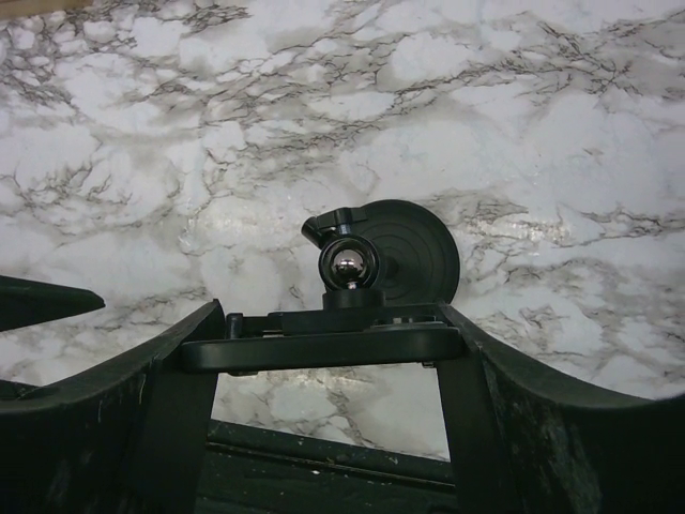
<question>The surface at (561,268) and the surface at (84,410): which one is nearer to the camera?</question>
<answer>I'd say the surface at (84,410).</answer>
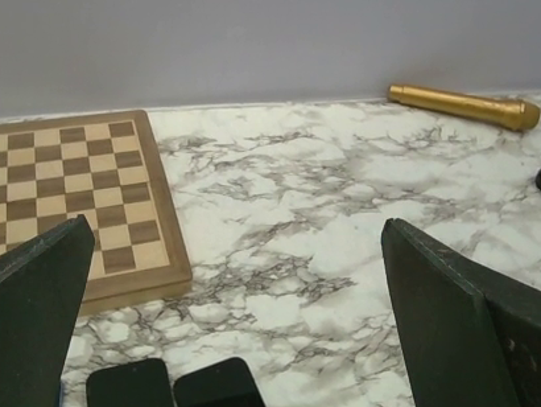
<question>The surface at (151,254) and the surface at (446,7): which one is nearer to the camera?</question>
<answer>I'd say the surface at (151,254).</answer>
